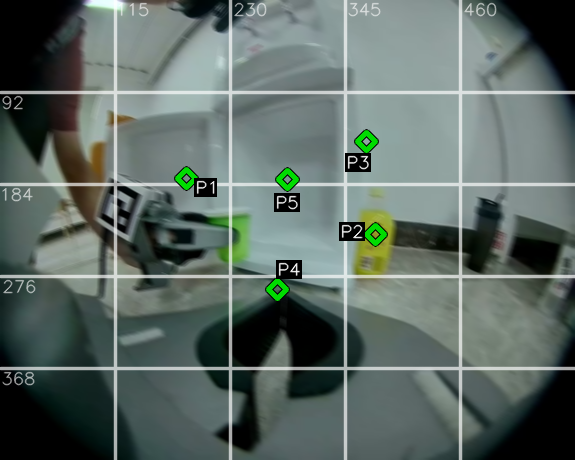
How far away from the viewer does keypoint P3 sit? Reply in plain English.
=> It's 15.5 inches away.
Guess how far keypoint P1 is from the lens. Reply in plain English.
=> Roughly 11.1 inches from the viewpoint.
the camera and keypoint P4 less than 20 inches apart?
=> yes
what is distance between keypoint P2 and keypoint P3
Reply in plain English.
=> Approximately 14.3 inches.
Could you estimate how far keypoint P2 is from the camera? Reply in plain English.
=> Around 9.9 inches.
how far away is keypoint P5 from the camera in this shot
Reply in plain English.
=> Around 16.5 inches.
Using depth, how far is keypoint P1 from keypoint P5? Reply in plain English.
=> They're about 11.4 inches apart.
